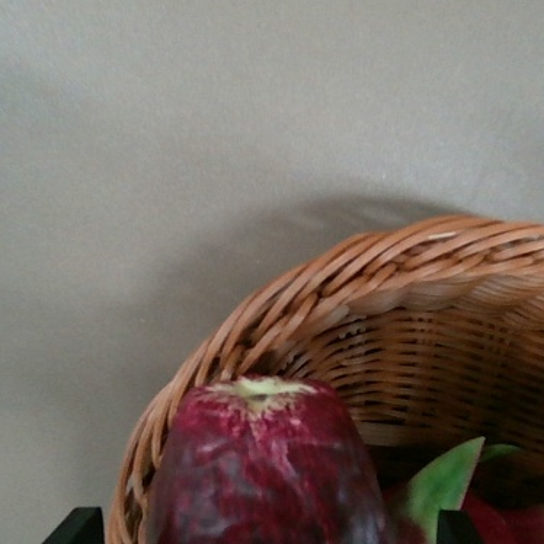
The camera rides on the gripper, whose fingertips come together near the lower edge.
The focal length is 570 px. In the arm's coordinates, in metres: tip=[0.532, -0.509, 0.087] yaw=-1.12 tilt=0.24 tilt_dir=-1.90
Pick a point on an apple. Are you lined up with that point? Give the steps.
Apple: pixel (265, 543)
Where the gripper would land: (270, 542)
Gap right in the image ≈ -0.003 m
Gap up in the image ≈ 0.017 m
Image right, in the arm's axes = (cos(yaw), sin(yaw)) = (cos(-1.12), sin(-1.12)) = (0.436, -0.900)
Image up, in the arm's axes = (-sin(yaw), cos(yaw)) = (0.900, 0.436)
Move = gap right × image right + gap up × image up = -0.003 × (0.436, -0.900) + 0.017 × (0.900, 0.436) = (0.014, 0.010) m
Goal = tip + move = (0.532, -0.509) + (0.014, 0.010) = (0.546, -0.499) m
Length of the move = √(0.014² + 0.010²) = 0.017 m
Lined up (within 0.02 m)? 0.017 < 0.02, so yes
